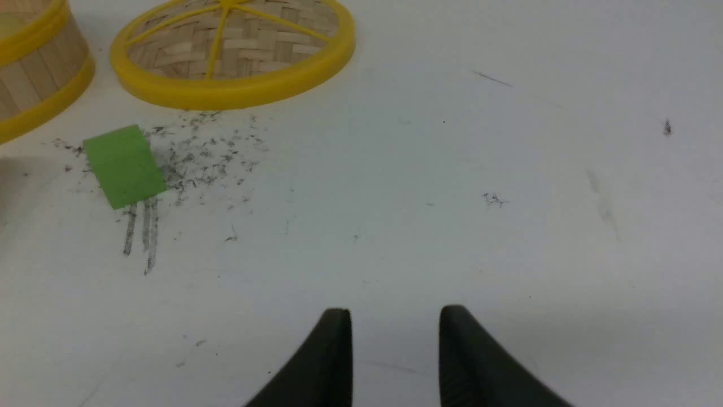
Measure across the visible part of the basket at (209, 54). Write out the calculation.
Physical span ≈ 21.1 cm
Edges: (110, 54), (351, 54)
Apparent span = 351 - 110 = 241 px
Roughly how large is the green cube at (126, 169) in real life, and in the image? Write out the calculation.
Physical span ≈ 4.6 cm
Edges: (109, 133), (140, 200)
Apparent span = sqrt((140 - 109)^2 + (200 - 133)^2) = 74 px
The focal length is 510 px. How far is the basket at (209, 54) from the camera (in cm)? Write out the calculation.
Distance = focal length * physical span / apparent span = 510 * 21.1 / 241 = 44.7 cm
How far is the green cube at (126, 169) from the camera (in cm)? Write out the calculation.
Distance = focal length * physical span / apparent span = 510 * 4.6 / 74 = 31.7 cm
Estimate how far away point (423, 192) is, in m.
0.331
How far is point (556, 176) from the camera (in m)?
0.338
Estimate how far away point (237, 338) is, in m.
0.253
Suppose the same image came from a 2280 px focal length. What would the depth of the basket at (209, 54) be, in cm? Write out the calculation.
Distance = focal length * physical span / apparent span = 2280 * 21.1 / 241 = 199.6 cm
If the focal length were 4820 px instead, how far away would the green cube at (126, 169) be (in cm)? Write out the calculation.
Distance = focal length * physical span / apparent span = 4820 * 4.6 / 74 = 299.6 cm
